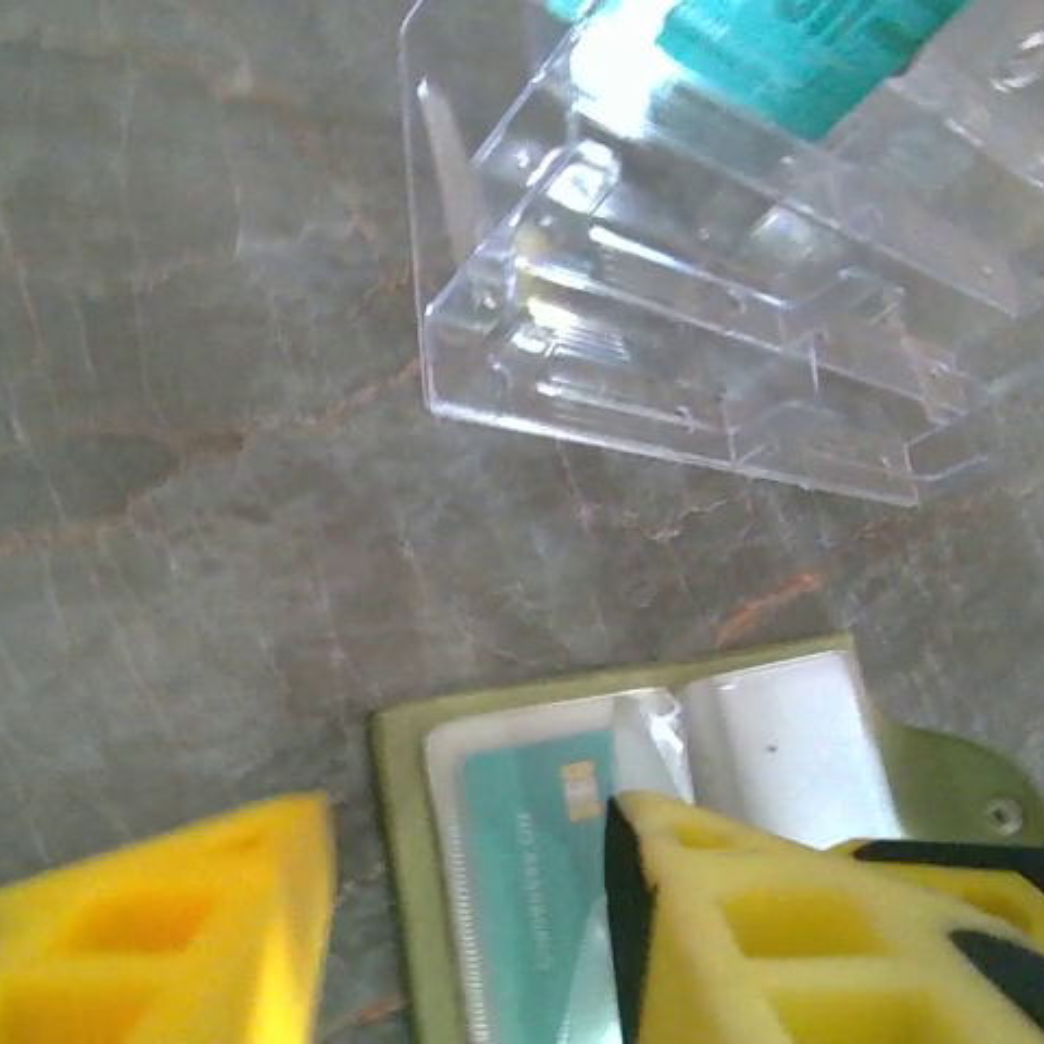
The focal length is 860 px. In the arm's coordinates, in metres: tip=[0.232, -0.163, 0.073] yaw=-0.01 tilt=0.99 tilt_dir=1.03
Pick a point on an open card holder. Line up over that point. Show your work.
Open card holder: at (405, 762)
Going straight down, the gripper lands at: (248, 842)
Gap right in the picture ≈ 0.029 m
Gap up in the picture ≈ 0.014 m
Picture right, in the arm's axes = (cos(yaw), sin(yaw)) = (cos(-0.01), sin(-0.01)) = (1.000, -0.010)
Picture up, in the arm's axes = (-sin(yaw), cos(yaw)) = (0.010, 1.000)
Move = gap right × picture right + gap up × picture up = 0.029 × (1.000, -0.010) + 0.014 × (0.010, 1.000) = (0.029, 0.014) m
Target = tip + move = (0.232, -0.163) + (0.029, 0.014) = (0.261, -0.149) m
Distance to move = √(0.029² + 0.014²) = 0.032 m
Lined up already (within 0.02 m)? 0.032 ≥ 0.02, so no
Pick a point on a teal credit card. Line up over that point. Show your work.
Teal credit card: at (518, 858)
Going straight down, the gripper lands at: (248, 842)
Gap right in the picture ≈ 0.051 m
Gap up in the picture ≈ -0.002 m
Picture right, in the arm's axes = (cos(yaw), sin(yaw)) = (cos(-0.01), sin(-0.01)) = (1.000, -0.010)
Picture up, in the arm's axes = (-sin(yaw), cos(yaw)) = (0.010, 1.000)
Move = gap right × picture right + gap up × picture up = 0.051 × (1.000, -0.010) + (-0.002) × (0.010, 1.000) = (0.051, -0.003) m
Target = tip + move = (0.232, -0.163) + (0.051, -0.003) = (0.283, -0.166) m
Distance to move = √(0.051² + (-0.003)²) = 0.051 m
Lined up already (within 0.02 m)? 0.051 ≥ 0.02, so no
